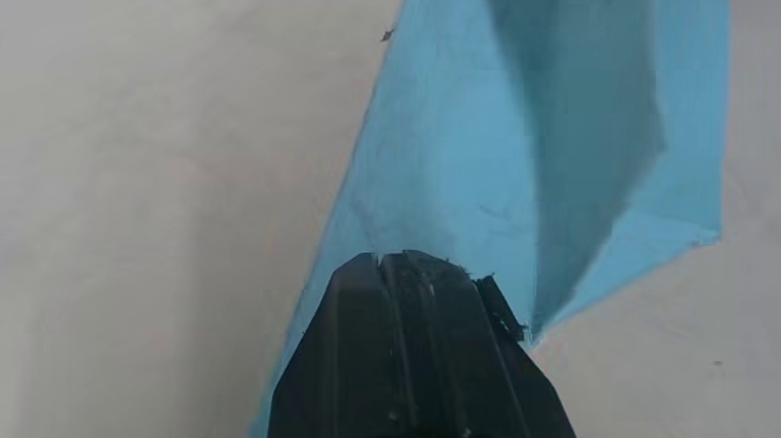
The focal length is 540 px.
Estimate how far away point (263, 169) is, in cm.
11.8
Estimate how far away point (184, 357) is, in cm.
10.1
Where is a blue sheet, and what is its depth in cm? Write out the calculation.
Location: (538, 148)
Edges: (352, 162), (651, 268)
Apparent span = sqrt((651 - 352)^2 + (268 - 162)^2) = 317 px
Real span: about 6.0 cm
Distance = focal length * real span / apparent span = 540 * 6.0 / 317 = 10.2 cm
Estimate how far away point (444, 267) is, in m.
0.08
